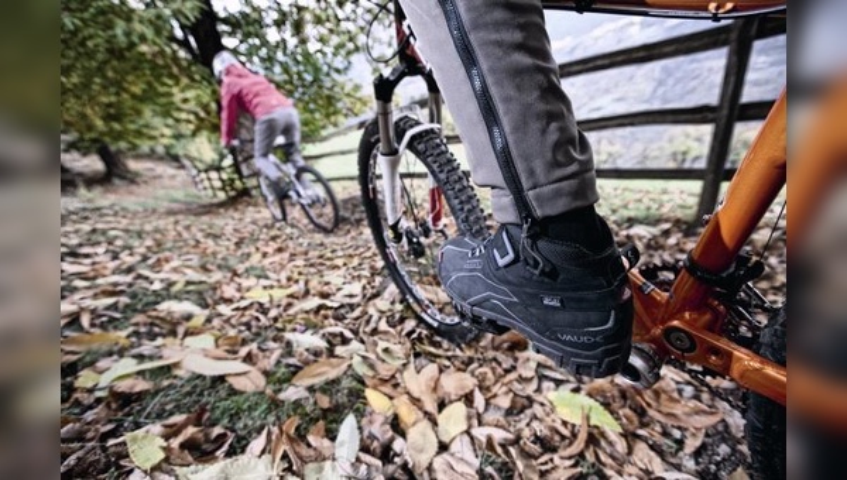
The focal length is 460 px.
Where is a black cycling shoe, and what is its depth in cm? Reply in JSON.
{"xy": [545, 295], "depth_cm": 61.9}
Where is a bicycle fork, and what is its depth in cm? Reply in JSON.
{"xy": [395, 156], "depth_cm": 99.3}
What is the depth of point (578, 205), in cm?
55.9
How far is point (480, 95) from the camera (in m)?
0.547
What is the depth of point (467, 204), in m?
0.898
